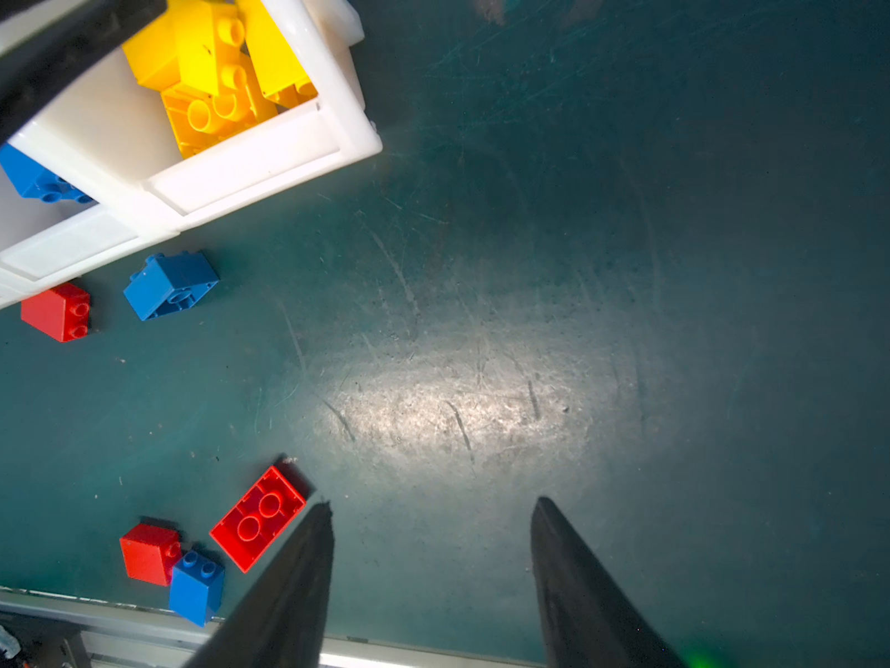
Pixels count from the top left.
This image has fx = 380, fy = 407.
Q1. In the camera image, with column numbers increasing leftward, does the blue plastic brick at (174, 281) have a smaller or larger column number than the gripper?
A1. larger

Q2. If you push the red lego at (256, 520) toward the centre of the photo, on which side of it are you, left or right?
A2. left

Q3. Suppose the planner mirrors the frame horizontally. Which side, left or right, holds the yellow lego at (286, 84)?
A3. right

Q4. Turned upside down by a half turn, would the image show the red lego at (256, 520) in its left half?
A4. no

